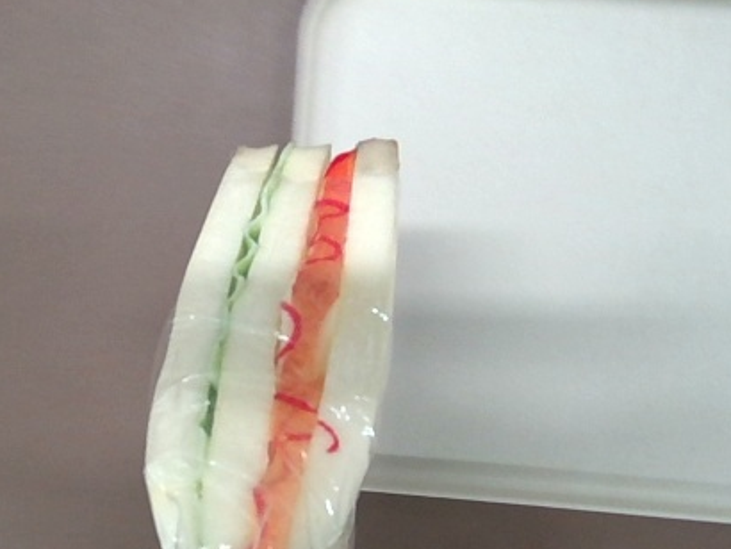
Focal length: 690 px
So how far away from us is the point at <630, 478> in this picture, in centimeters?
Around 38.9 cm
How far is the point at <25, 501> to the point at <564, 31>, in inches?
Around 15.3 in
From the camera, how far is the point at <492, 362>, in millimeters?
Around 376 mm
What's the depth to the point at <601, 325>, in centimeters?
Around 37.5 cm
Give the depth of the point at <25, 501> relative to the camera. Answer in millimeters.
Around 383 mm
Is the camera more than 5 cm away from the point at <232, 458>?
Yes
